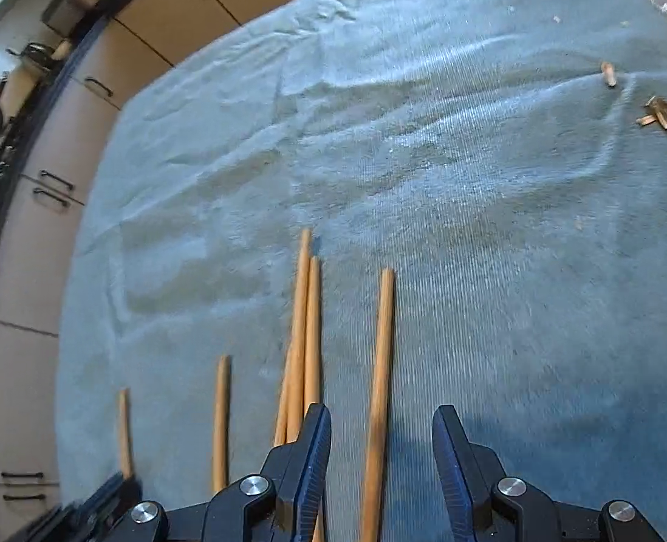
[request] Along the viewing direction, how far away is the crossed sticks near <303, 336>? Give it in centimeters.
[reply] 18.0 cm
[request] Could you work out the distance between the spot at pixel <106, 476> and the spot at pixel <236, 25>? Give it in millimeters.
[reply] 1471 mm
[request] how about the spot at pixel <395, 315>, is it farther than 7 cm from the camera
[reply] Yep
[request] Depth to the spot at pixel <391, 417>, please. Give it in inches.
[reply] 6.0 in
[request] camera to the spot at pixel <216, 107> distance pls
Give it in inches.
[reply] 11.6 in
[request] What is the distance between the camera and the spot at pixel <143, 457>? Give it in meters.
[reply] 0.214 m
